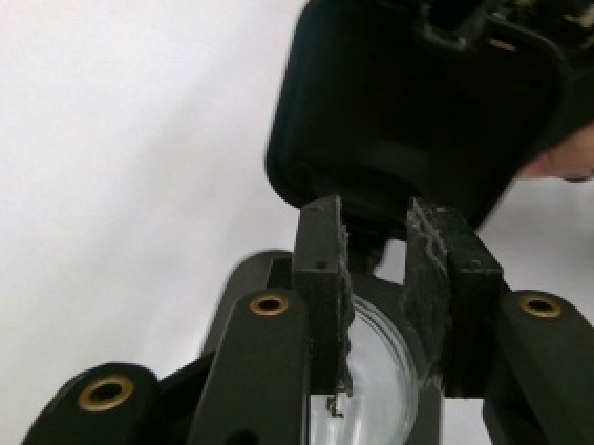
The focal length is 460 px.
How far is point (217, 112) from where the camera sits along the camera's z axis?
0.298m

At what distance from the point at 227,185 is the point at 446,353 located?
0.204 metres

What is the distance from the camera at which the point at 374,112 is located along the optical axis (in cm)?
12.9

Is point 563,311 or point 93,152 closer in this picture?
point 563,311

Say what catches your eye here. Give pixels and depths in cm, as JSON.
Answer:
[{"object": "lid", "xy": [410, 93], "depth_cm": 12.4}]

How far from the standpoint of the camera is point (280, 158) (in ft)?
0.464

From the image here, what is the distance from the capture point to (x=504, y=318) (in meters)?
0.069

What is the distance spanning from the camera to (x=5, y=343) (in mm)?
200

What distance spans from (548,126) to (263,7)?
30.9 cm

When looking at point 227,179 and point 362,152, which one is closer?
point 362,152

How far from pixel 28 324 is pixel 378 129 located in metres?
0.174

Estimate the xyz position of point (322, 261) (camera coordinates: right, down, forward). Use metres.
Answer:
(0.005, 0.007, 0.081)

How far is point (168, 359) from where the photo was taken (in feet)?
0.680

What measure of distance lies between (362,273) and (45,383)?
140 mm

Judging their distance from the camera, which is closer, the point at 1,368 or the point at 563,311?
the point at 563,311

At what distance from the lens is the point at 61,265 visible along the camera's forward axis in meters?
0.224

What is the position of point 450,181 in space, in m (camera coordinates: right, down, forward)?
(0.047, -0.013, 0.136)

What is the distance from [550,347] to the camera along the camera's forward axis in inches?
2.38
